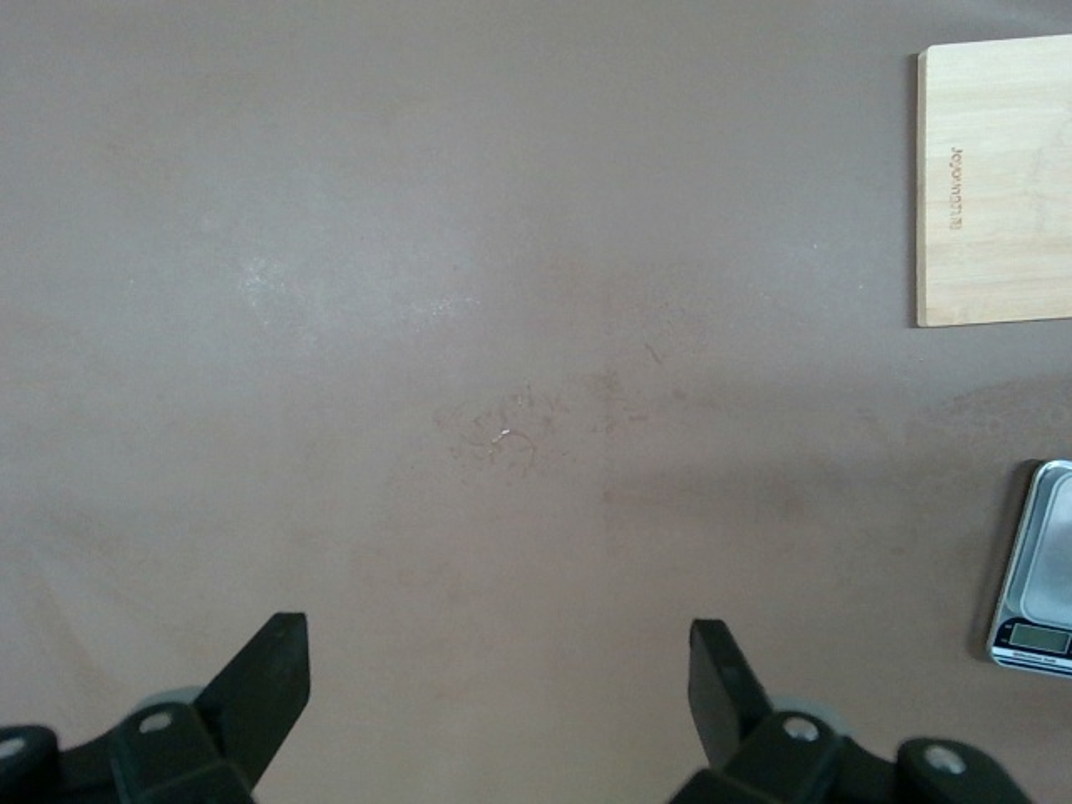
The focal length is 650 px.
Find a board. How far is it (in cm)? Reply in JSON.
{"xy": [995, 99], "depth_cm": 55.8}
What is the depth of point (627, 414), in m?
0.609
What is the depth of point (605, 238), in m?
0.589
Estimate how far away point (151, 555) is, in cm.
63.2
